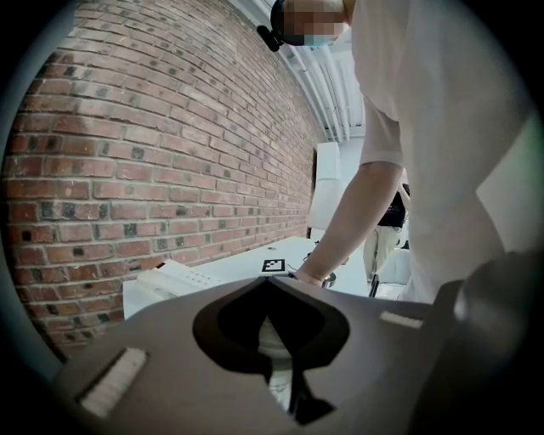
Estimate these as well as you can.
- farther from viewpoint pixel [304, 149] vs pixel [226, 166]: Pixel [304, 149]
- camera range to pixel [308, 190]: 64.0 in
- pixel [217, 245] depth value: 22.2 in
